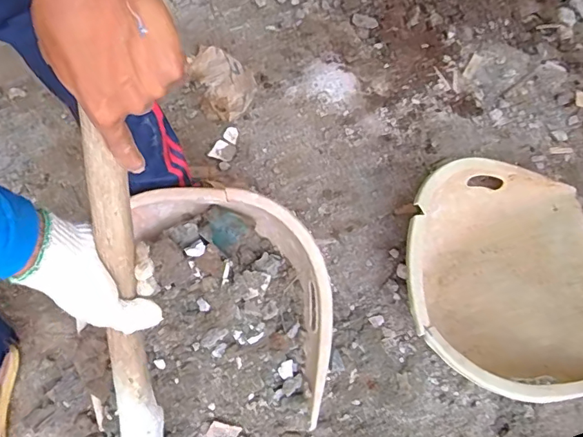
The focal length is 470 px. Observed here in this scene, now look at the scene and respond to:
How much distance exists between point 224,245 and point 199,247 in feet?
0.212

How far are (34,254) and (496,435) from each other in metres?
0.751

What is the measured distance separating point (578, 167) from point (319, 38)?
0.658 metres

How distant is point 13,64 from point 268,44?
1.918ft

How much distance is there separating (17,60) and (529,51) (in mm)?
1226

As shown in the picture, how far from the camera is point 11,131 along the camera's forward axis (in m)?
1.054

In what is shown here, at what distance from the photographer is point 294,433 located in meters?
0.780

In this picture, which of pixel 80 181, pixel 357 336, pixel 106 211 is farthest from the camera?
pixel 80 181

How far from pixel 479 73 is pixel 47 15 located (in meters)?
1.014

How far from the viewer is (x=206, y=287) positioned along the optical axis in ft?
2.626

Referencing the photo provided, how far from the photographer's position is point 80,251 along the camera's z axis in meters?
0.453

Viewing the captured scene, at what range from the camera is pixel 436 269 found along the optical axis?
887mm

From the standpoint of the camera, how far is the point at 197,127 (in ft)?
3.380

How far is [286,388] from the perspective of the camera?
77.2 centimetres

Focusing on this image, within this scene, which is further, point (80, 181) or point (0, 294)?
point (80, 181)

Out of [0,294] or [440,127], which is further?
[440,127]

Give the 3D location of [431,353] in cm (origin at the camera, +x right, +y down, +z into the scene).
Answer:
(25.3, 24.3, 83.1)

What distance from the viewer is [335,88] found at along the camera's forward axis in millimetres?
1040

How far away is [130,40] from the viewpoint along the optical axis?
12.48 inches

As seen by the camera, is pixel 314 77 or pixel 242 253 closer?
pixel 242 253

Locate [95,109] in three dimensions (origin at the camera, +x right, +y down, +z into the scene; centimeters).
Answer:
(-13.8, -7.7, 33.6)

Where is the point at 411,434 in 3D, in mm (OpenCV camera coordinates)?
(205, 369, 788)

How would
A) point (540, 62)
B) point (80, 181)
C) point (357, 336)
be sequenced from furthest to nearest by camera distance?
point (540, 62) → point (80, 181) → point (357, 336)
